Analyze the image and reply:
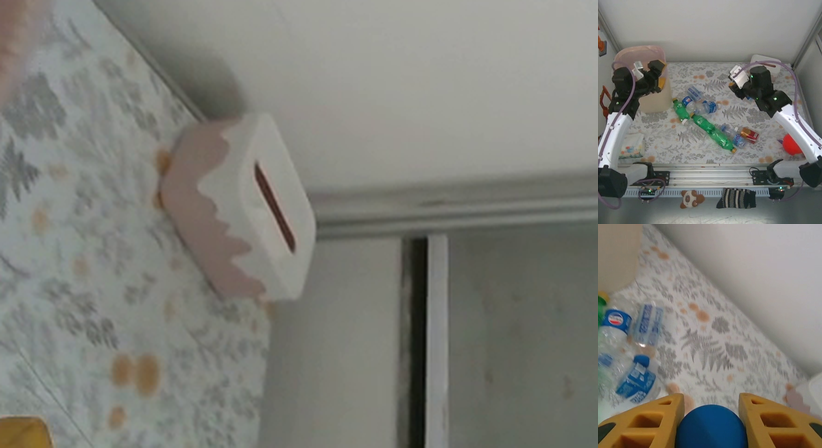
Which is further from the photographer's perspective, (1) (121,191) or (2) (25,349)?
(1) (121,191)

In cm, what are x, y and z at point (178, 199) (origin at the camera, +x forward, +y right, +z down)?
(70.5, -11.4, -2.4)

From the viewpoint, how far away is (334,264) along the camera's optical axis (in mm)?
1088

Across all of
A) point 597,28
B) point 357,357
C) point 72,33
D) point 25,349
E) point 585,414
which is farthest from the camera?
point 357,357

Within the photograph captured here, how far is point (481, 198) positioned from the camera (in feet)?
3.204

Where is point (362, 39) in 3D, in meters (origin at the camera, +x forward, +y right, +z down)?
(0.728, 0.065, -0.188)

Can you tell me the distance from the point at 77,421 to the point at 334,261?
560 millimetres

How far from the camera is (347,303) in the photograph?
1.058 metres

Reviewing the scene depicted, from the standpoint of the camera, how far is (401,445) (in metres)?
0.952

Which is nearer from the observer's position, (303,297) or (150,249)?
(150,249)

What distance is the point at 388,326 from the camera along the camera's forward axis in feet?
3.360

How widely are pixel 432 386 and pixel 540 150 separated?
0.334 m

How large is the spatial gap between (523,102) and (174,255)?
1.372ft

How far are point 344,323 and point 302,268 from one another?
0.833 feet

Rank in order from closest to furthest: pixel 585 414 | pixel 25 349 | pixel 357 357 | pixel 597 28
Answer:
1. pixel 25 349
2. pixel 597 28
3. pixel 585 414
4. pixel 357 357

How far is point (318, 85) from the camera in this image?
2.664ft

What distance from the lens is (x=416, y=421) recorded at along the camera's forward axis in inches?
37.67

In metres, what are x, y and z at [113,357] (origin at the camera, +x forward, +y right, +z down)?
(0.637, -0.155, 0.111)

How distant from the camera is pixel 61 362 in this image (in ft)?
1.885

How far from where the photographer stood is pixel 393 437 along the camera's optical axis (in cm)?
95.9

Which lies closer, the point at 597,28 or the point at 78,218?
the point at 78,218

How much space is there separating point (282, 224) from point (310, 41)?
19.5 cm

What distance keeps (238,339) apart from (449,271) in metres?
0.321
